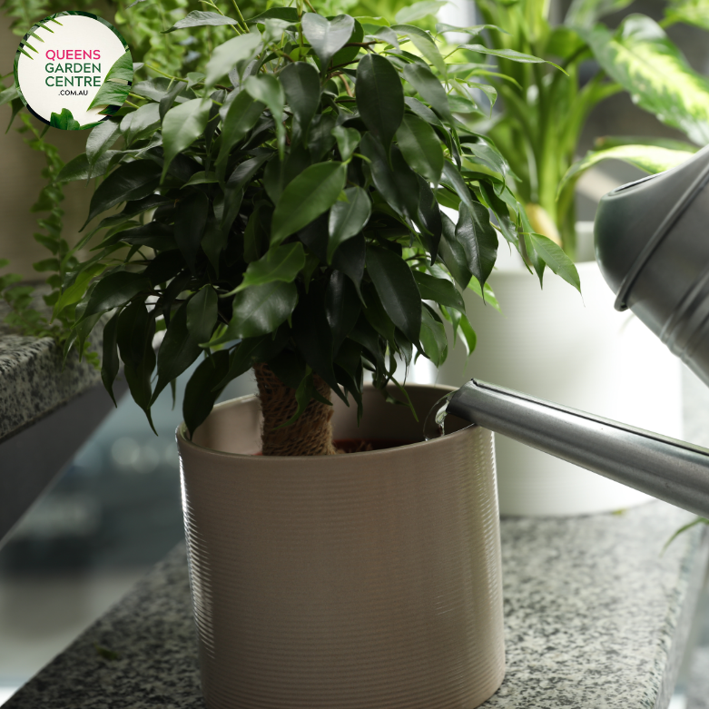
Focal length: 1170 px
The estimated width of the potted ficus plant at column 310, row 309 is 21.9 cm.
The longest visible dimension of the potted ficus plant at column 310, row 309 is 31.6 cm.
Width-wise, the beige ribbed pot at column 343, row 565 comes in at 15.1 cm.
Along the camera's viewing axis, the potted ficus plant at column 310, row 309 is 51.2 cm out.
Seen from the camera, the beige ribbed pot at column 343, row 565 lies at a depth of 53.0 cm.
